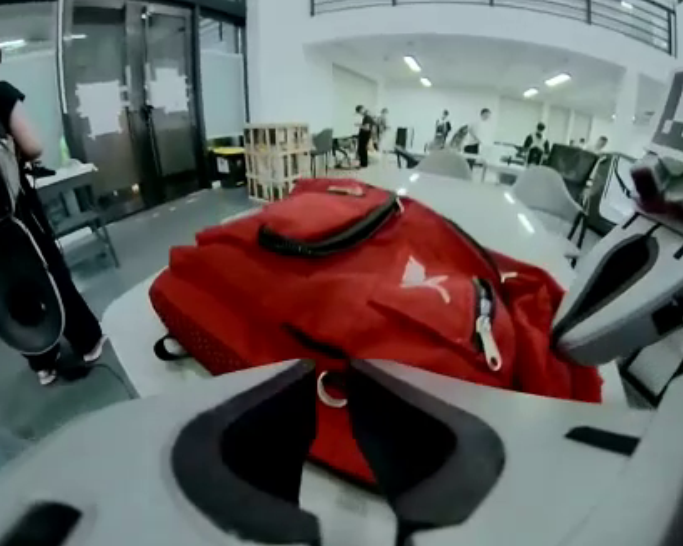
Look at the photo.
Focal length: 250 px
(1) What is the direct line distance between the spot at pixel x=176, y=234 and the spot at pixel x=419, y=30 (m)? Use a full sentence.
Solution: Taking depth into account, the spot at pixel x=176, y=234 and the spot at pixel x=419, y=30 are 4.21 meters apart.
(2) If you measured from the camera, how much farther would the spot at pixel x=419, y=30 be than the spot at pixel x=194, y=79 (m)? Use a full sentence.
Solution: Subtracting the depth of the spot at pixel x=194, y=79 from that of the spot at pixel x=419, y=30 gives 0.38 meters.
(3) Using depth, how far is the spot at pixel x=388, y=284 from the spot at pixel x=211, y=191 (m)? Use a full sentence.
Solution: In the real scene, the spot at pixel x=388, y=284 and the spot at pixel x=211, y=191 are separated by 3.49 meters, point to point.
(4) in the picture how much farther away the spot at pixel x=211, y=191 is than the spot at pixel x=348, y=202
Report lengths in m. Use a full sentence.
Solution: The distance from the camera to the spot at pixel x=211, y=191 minus the distance to the spot at pixel x=348, y=202 comes out to 2.79 meters.
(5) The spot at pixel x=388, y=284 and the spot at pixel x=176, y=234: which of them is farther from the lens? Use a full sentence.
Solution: Of the spot at pixel x=388, y=284 and the spot at pixel x=176, y=234, the one sitting further away is the spot at pixel x=176, y=234.
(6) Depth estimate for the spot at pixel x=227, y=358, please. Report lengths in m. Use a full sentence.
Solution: Relative to the camera, the spot at pixel x=227, y=358 sits at a depth of 0.18 meters.
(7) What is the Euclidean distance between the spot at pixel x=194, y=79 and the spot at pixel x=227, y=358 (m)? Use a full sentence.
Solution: The actual distance between the spot at pixel x=194, y=79 and the spot at pixel x=227, y=358 is close to 3.59 meters.
